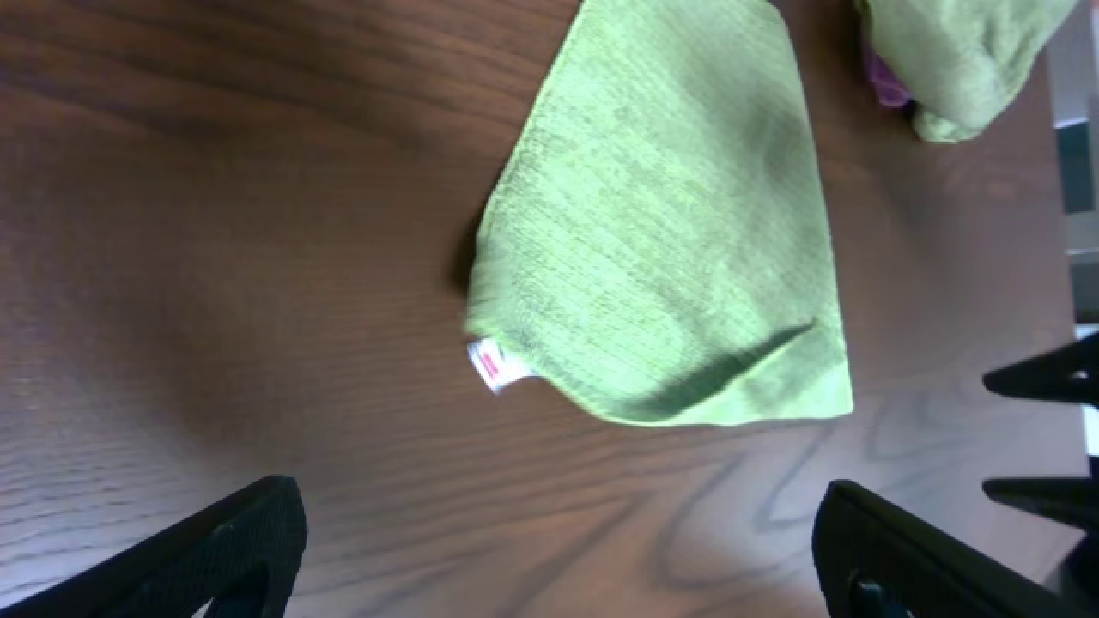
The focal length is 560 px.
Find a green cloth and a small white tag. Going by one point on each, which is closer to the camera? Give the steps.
Green cloth: at (689, 224), depth ≈ 33.1 cm
Small white tag: at (493, 364), depth ≈ 25.6 cm
Compare the depths: 25.6 < 33.1
Closer to the camera: small white tag
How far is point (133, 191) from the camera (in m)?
0.184
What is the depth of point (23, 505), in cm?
16.6
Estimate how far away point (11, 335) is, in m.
0.166
